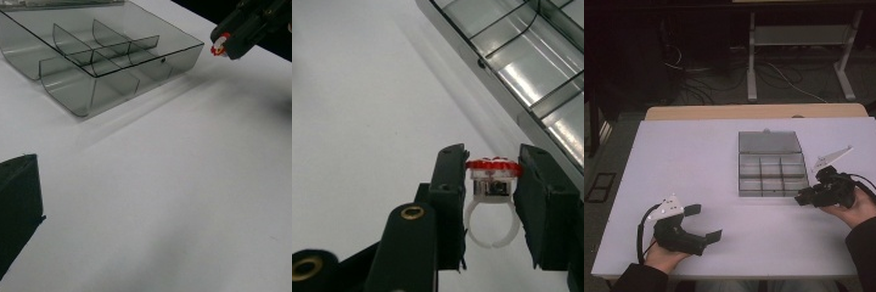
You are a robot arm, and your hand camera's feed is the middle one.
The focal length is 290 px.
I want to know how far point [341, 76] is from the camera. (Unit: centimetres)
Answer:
Estimated at 22.4 centimetres.
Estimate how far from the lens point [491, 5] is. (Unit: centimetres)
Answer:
About 20.7 centimetres from the camera.
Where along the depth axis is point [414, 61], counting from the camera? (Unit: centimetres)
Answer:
Its depth is about 21.0 centimetres.
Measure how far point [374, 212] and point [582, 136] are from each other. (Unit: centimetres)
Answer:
Around 13.1 centimetres.
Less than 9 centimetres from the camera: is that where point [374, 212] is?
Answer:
No.
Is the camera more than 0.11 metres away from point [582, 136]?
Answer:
Yes.
